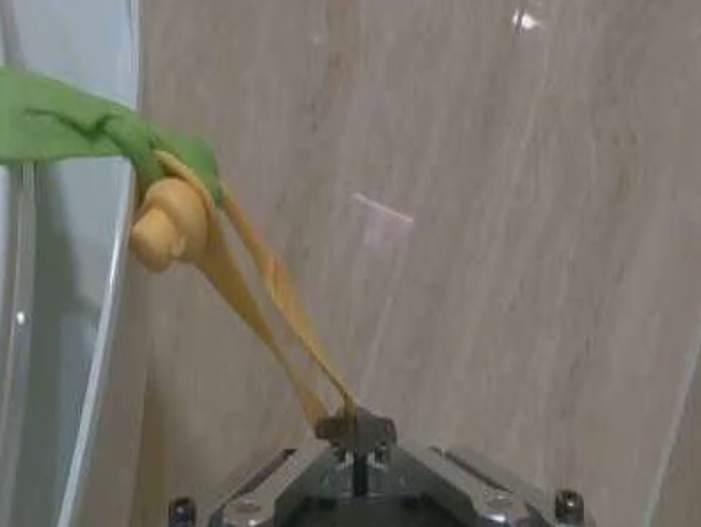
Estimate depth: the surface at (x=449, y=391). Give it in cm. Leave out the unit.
52.7
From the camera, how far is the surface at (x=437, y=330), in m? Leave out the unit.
0.526
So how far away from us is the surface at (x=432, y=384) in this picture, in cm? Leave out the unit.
52.7
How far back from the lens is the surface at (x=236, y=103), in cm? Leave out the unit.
51.6
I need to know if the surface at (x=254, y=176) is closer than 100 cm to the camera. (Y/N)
Y.
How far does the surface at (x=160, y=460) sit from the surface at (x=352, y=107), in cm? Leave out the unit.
28.6
